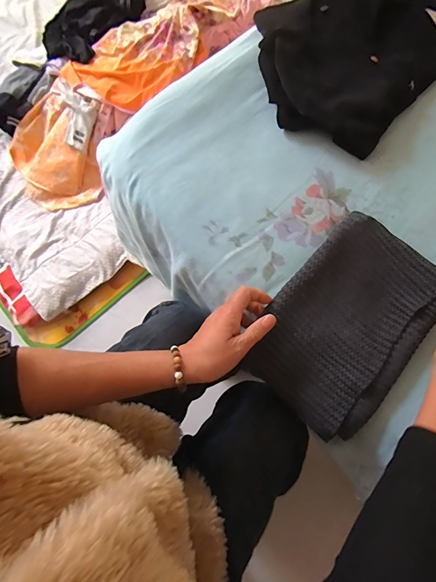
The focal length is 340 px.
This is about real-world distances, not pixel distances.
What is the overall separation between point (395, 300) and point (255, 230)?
0.215 m

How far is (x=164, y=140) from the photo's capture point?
542mm

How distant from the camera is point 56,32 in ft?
3.632

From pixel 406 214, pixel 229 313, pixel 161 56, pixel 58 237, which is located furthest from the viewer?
pixel 58 237

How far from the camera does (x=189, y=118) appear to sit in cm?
54.2

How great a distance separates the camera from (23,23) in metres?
1.308

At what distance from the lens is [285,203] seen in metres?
0.493

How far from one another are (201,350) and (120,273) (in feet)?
2.264

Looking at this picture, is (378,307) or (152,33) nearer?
(378,307)

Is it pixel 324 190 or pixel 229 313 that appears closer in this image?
pixel 229 313

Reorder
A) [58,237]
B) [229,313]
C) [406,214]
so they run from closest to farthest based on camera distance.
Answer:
[229,313] < [406,214] < [58,237]

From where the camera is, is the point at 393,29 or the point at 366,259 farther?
the point at 393,29

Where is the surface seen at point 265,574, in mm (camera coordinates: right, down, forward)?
(112, 629, 774)

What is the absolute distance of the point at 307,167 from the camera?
19.90 inches

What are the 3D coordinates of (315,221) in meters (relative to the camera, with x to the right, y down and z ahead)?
(0.146, -0.102, 0.482)

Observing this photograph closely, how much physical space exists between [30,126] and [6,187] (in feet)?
0.653

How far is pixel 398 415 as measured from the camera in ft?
1.323

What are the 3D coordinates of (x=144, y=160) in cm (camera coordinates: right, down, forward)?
(-11.1, -20.5, 54.5)

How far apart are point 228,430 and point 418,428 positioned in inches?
9.39

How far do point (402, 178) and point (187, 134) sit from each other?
34.3 cm

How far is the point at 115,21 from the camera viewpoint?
1.044 m

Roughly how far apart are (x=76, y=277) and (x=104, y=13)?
80.3 centimetres

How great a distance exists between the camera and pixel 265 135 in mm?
528
